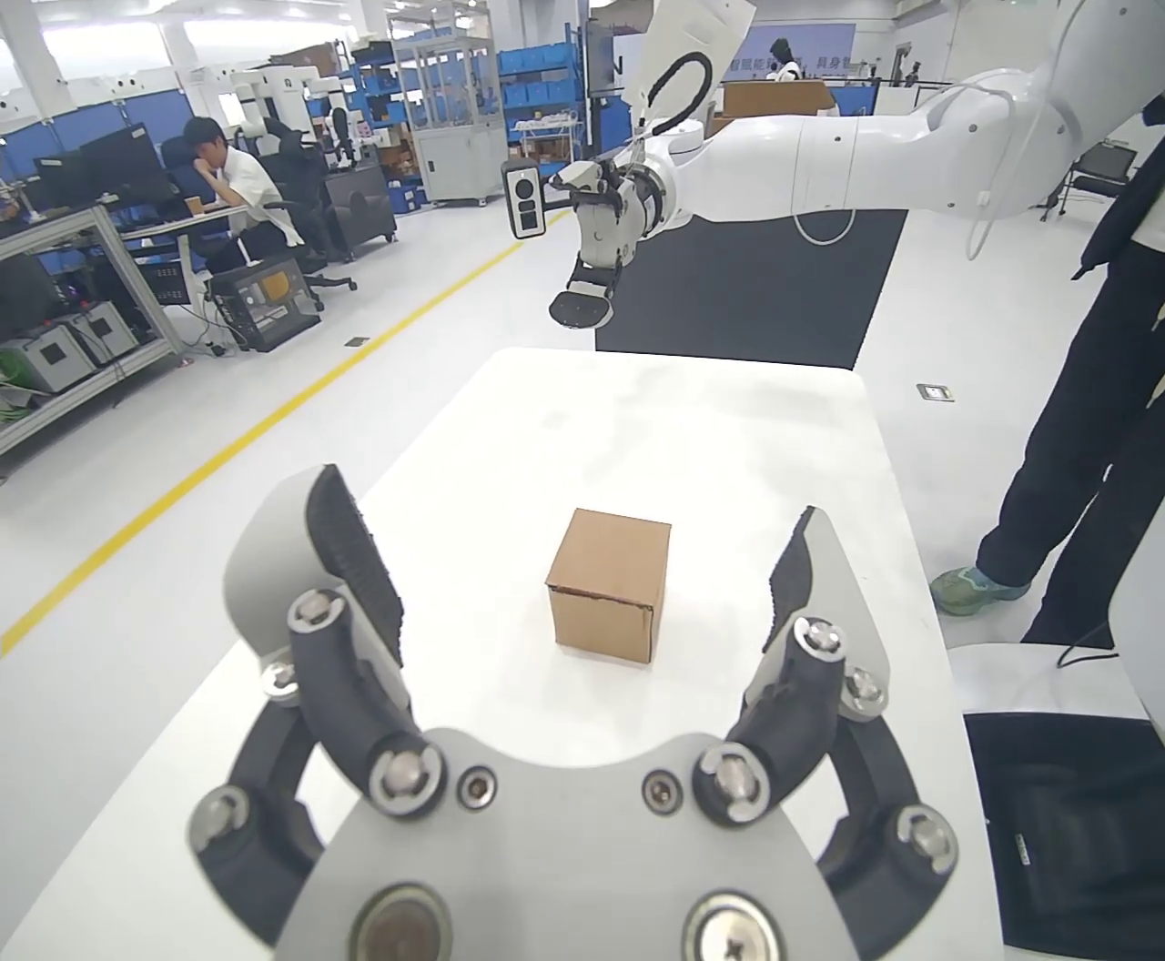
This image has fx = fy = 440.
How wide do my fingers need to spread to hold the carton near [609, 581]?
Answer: Around 84 millimetres, I'd say.
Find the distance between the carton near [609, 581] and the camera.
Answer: About 314 millimetres from the camera.
